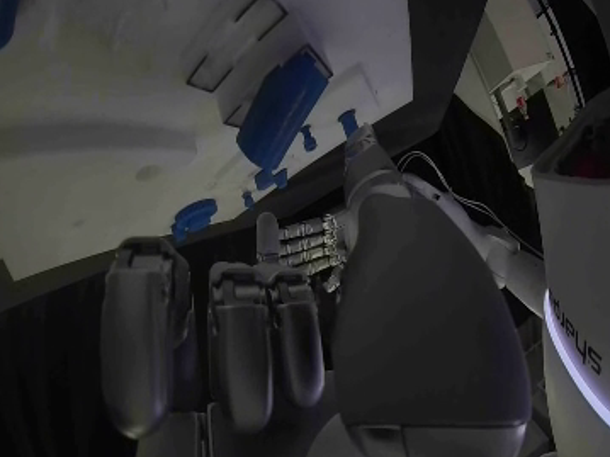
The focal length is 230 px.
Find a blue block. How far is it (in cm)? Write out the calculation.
Pixel: (281, 104)
Edges: (249, 158), (314, 51)
Span in pixels = sqrt((314 - 249)^2 + (158 - 51)^2) = 125 px
Actual span ≈ 6.2 cm
Distance from the camera = focal length * actual span / span in pixels = 230 * 6.2 / 125 = 11.4 cm
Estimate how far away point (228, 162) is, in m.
0.214
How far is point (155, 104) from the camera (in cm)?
10.0
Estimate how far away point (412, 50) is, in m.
0.170
